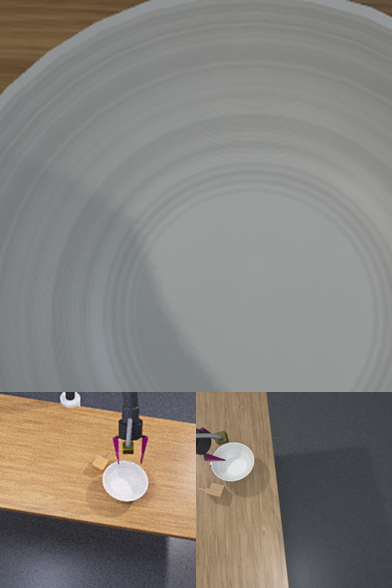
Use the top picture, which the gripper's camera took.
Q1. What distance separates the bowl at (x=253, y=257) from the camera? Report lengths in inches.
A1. 9.7 in

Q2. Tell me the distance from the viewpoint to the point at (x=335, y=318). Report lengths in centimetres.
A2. 24.2 cm

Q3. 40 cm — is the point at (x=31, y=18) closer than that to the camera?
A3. Yep

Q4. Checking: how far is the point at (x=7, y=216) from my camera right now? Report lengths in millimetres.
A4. 231 mm

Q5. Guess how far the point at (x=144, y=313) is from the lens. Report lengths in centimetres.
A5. 25.1 cm

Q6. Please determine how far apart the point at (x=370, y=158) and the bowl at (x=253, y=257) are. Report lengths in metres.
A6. 0.048 m

